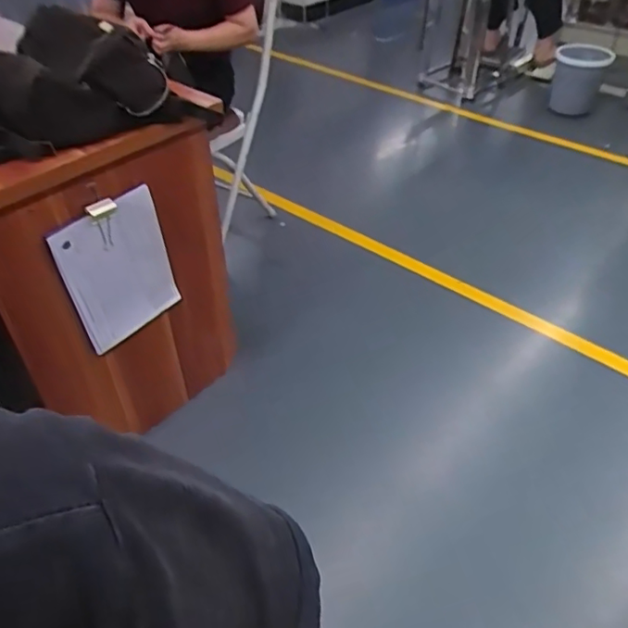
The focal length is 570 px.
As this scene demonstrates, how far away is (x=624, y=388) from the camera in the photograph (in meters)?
1.795

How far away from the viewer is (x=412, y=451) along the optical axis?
6.955 ft

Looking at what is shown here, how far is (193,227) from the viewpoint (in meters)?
1.165

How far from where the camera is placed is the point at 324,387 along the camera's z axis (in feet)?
6.962

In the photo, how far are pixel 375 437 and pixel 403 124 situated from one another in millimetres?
1479

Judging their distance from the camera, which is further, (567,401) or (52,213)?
(567,401)

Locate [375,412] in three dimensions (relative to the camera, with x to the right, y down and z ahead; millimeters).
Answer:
(233, 373, 2163)

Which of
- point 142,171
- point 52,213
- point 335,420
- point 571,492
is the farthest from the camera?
point 335,420

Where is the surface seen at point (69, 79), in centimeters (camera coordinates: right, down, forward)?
(-39.0, -37.5, 91.3)

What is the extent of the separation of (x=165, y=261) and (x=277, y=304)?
916 millimetres

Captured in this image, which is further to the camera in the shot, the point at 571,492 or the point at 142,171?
the point at 571,492

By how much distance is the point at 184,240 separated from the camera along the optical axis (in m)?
1.172

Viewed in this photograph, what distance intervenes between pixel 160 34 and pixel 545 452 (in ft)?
5.668

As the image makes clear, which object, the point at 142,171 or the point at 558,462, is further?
the point at 558,462

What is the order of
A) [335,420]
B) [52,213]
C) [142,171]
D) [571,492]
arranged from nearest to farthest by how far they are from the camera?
[52,213] → [142,171] → [571,492] → [335,420]

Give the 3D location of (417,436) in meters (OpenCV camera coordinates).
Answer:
(0.383, 0.455, 2.120)

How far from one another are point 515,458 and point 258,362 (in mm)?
957

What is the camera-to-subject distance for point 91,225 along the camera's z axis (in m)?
1.004

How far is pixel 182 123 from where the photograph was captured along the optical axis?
1.046 m

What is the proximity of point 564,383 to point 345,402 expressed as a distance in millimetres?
774

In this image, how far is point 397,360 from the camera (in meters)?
2.119

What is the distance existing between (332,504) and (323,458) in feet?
0.571

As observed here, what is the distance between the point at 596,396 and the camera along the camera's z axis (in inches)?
72.57
